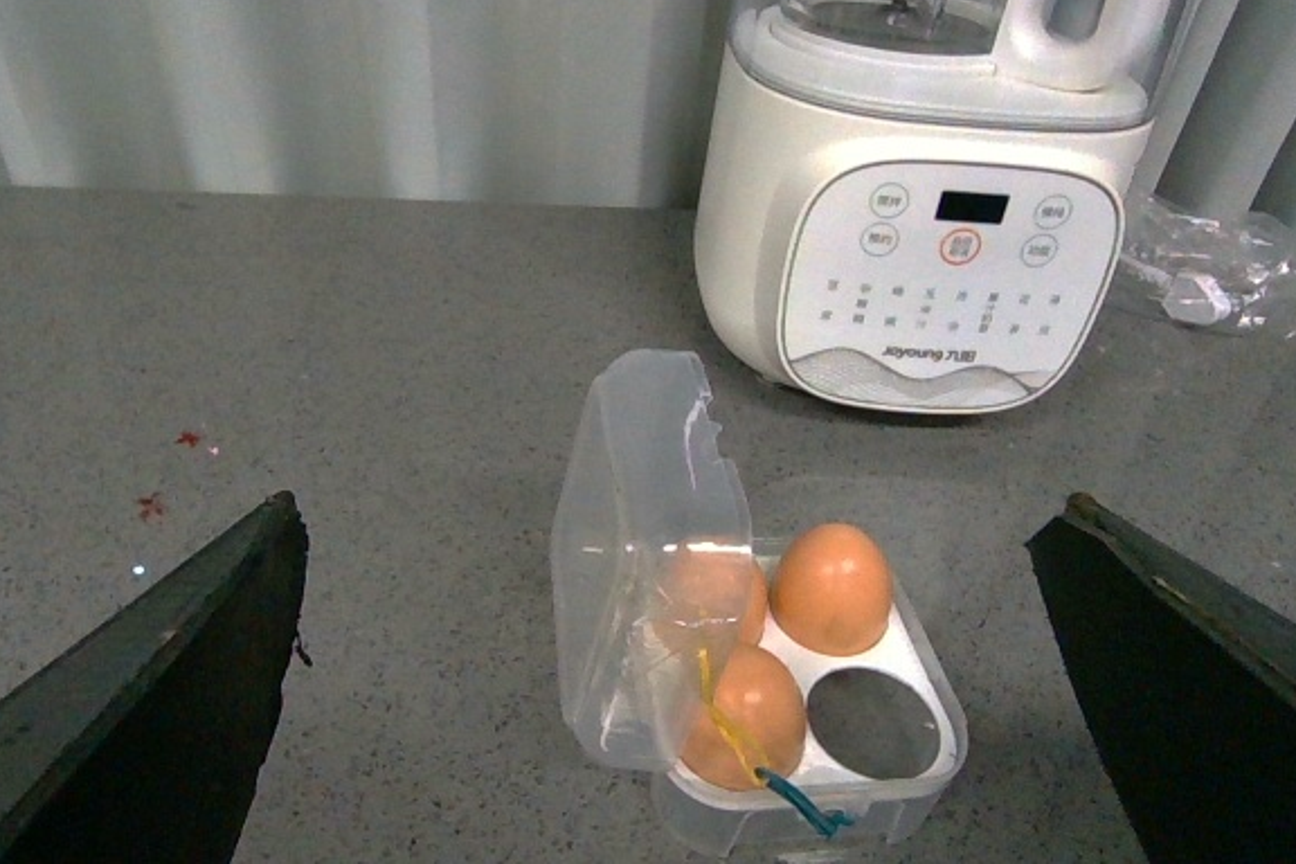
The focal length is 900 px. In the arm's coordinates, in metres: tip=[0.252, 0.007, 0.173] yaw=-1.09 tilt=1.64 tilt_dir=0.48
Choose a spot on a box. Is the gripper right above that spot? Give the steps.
Box: pixel (653, 498)
Spot straight below the gripper: below the image
Gap right in the image ≈ 0.009 m
Gap up in the image ≈ 0.101 m
Image right, in the arm's axes = (cos(yaw), sin(yaw)) = (cos(-1.09), sin(-1.09)) = (0.462, -0.887)
Image up, in the arm's axes = (-sin(yaw), cos(yaw)) = (0.887, 0.462)
Move = gap right × image right + gap up × image up = 0.009 × (0.462, -0.887) + 0.101 × (0.887, 0.462) = (0.094, 0.039) m
Target = tip + move = (0.252, 0.007) + (0.094, 0.039) = (0.346, 0.046) m
Distance to move = √(0.094² + 0.039²) = 0.102 m
Lined up (within 0.02 m)? 0.102 ≥ 0.02, so no
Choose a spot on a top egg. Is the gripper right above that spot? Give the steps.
Top egg: pixel (833, 572)
Spot straight below the gripper: below the image
Gap right in the image ≈ 0.080 m
Gap up in the image ≈ 0.161 m
Image right, in the arm's axes = (cos(yaw), sin(yaw)) = (cos(-1.09), sin(-1.09)) = (0.462, -0.887)
Image up, in the arm's axes = (-sin(yaw), cos(yaw)) = (0.887, 0.462)
Move = gap right × image right + gap up × image up = 0.080 × (0.462, -0.887) + 0.161 × (0.887, 0.462) = (0.180, 0.003) m
Target = tip + move = (0.252, 0.007) + (0.180, 0.003) = (0.432, 0.010) m
Distance to move = √(0.180² + 0.003²) = 0.180 m
Lined up (within 0.02 m)? 0.180 ≥ 0.02, so no
